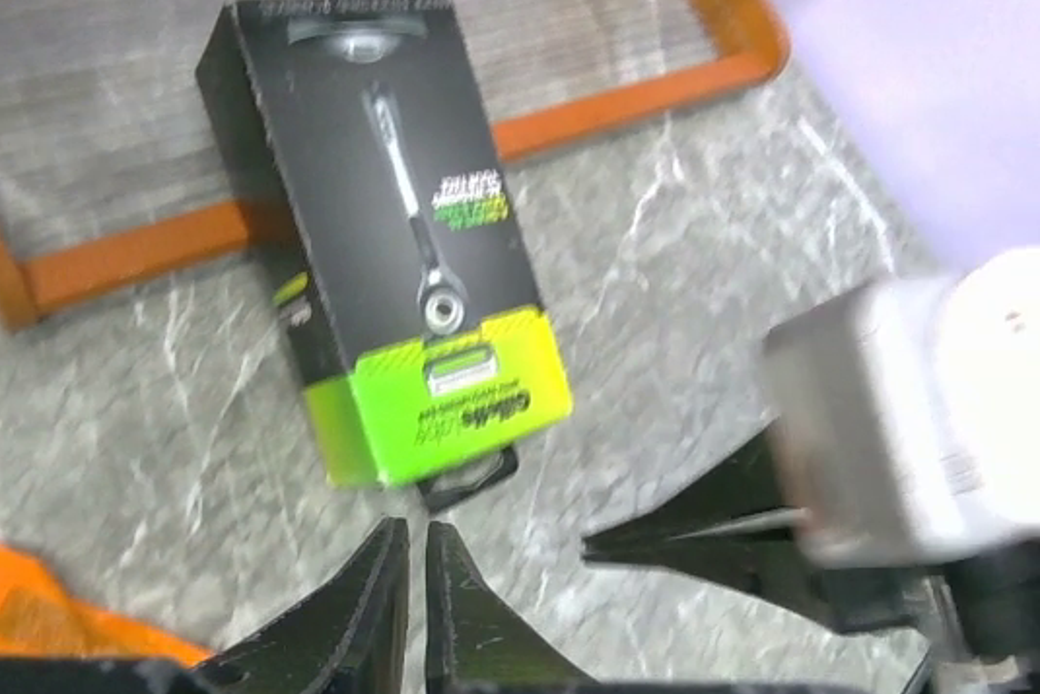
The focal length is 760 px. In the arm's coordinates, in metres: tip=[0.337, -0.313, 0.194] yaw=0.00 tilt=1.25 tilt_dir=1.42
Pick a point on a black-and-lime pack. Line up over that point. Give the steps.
Black-and-lime pack: at (341, 98)
Spot straight below the gripper: (258, 628)
Gap right in the image ≈ -0.003 m
Gap up in the image ≈ 0.184 m
Image right, in the arm's axes = (cos(yaw), sin(yaw)) = (cos(0.00), sin(0.00)) = (1.000, 0.000)
Image up, in the arm's axes = (-sin(yaw), cos(yaw)) = (0.000, 1.000)
Move = gap right × image right + gap up × image up = -0.003 × (1.000, 0.000) + 0.184 × (0.000, 1.000) = (-0.003, 0.184) m
Target = tip + move = (0.337, -0.313) + (-0.003, 0.184) = (0.334, -0.129) m
Distance to move = √((-0.003)² + 0.184²) = 0.184 m
Lined up before moving (within 0.02 m)? 0.184 ≥ 0.02, so no
